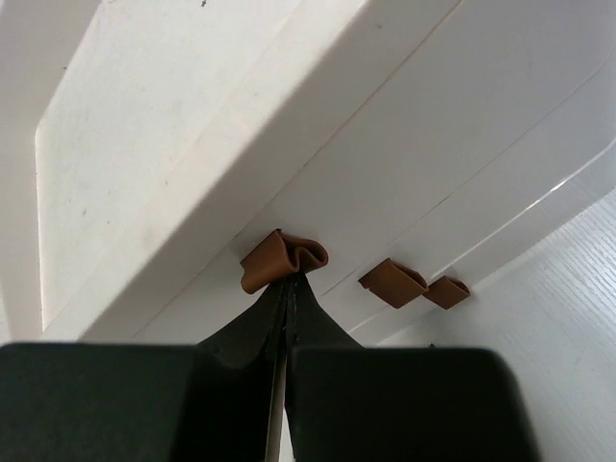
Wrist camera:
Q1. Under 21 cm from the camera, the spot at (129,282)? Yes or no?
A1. yes

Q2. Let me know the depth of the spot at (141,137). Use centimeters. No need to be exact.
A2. 14 cm

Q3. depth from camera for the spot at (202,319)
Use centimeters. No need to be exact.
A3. 15 cm

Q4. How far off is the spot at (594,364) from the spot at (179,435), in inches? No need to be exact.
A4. 11 in

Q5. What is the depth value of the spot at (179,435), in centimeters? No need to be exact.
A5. 3 cm

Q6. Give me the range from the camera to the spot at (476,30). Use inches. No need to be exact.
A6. 4 in

